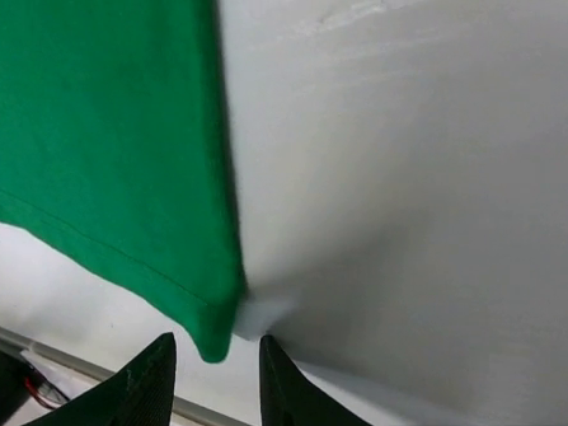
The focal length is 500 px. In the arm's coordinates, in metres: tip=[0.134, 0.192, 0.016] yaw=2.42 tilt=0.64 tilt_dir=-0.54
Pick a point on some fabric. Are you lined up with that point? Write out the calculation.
Fabric: pixel (51, 107)
Spot straight below the gripper: (223, 337)
Offset right in the picture ≈ -0.054 m
Offset up in the picture ≈ 0.057 m
Picture right, in the arm's axes = (cos(yaw), sin(yaw)) = (cos(2.42), sin(2.42)) = (-0.751, 0.661)
Picture up, in the arm's axes = (-sin(yaw), cos(yaw)) = (-0.661, -0.751)
Move = offset right · picture right + offset up · picture up = -0.054 · (-0.751, 0.661) + 0.057 · (-0.661, -0.751) = (0.003, -0.079) m
Target = tip + move = (0.134, 0.192) + (0.003, -0.079) = (0.137, 0.113) m
Distance to move = √(0.003² + (-0.079)²) = 0.079 m
Lined up (within 0.02 m)? 0.079 ≥ 0.02, so no
